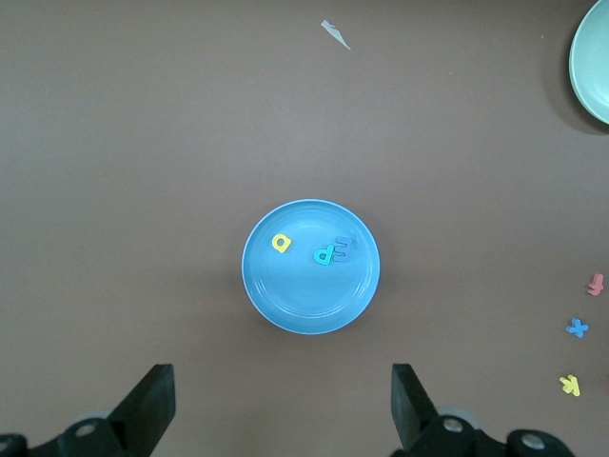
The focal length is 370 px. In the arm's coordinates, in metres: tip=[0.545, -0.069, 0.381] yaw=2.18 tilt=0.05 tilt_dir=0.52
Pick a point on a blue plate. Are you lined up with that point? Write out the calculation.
Blue plate: pixel (311, 262)
Spot straight below the gripper: (301, 240)
Gap right in the image ≈ 0.014 m
Gap up in the image ≈ -0.033 m
Image right, in the arm's axes = (cos(yaw), sin(yaw)) = (cos(2.18), sin(2.18)) = (-0.572, 0.820)
Image up, in the arm's axes = (-sin(yaw), cos(yaw)) = (-0.820, -0.572)
Move = gap right × image right + gap up × image up = 0.014 × (-0.572, 0.820) + (-0.033) × (-0.820, -0.572) = (0.019, 0.030) m
Target = tip + move = (0.545, -0.069) + (0.019, 0.030) = (0.564, -0.039) m
Length of the move = √(0.019² + 0.030²) = 0.036 m
Lined up (within 0.02 m)? 0.036 ≥ 0.02, so no
